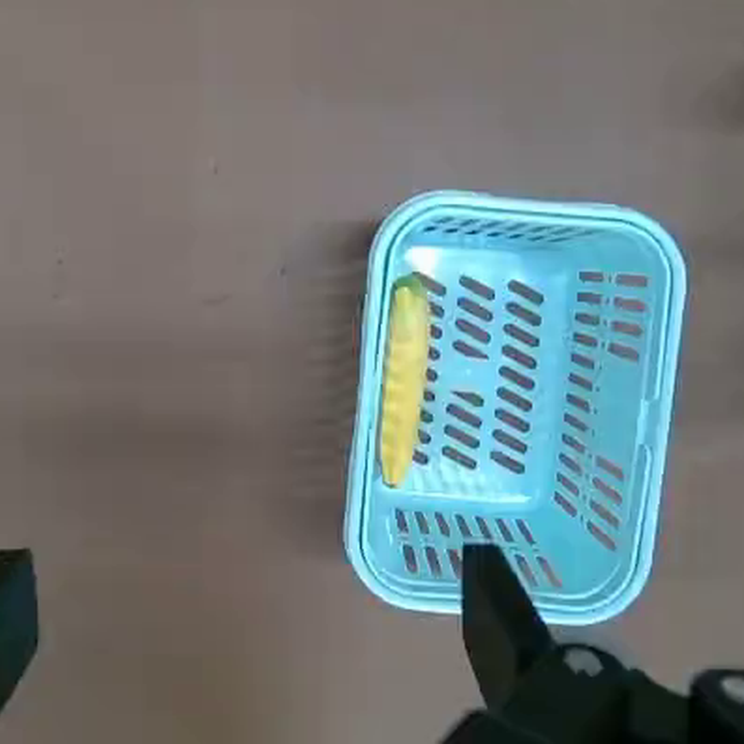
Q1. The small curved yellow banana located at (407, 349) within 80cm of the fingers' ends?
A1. yes

